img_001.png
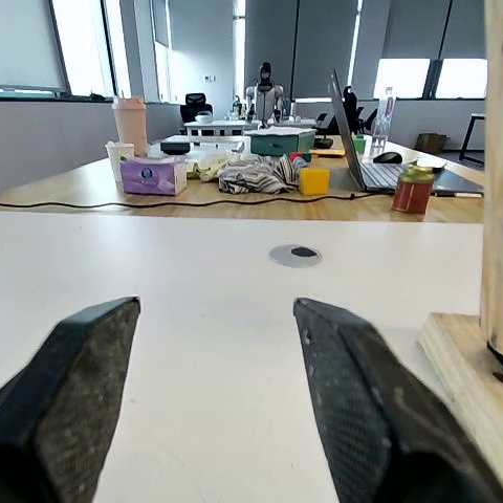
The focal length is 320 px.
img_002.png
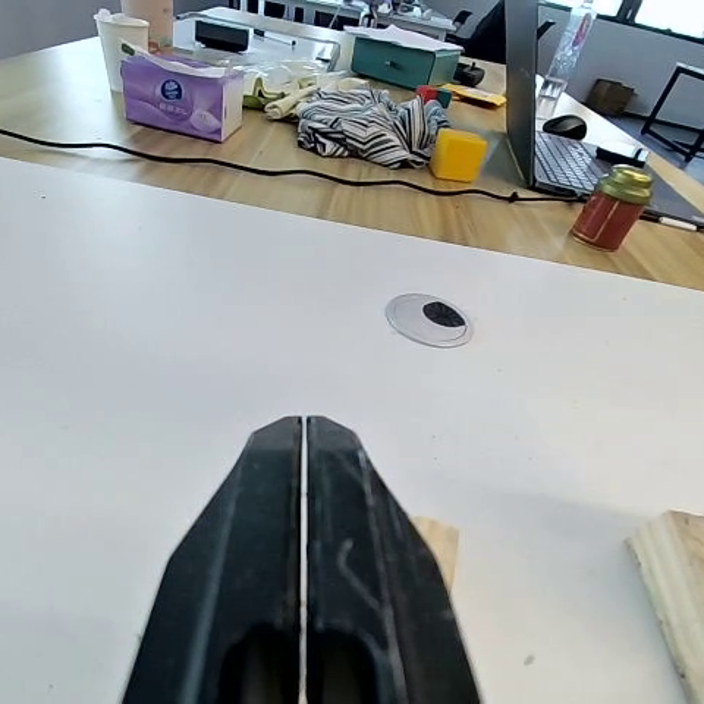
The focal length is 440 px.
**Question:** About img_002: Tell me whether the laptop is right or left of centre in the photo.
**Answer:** right

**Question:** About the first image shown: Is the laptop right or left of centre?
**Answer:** right

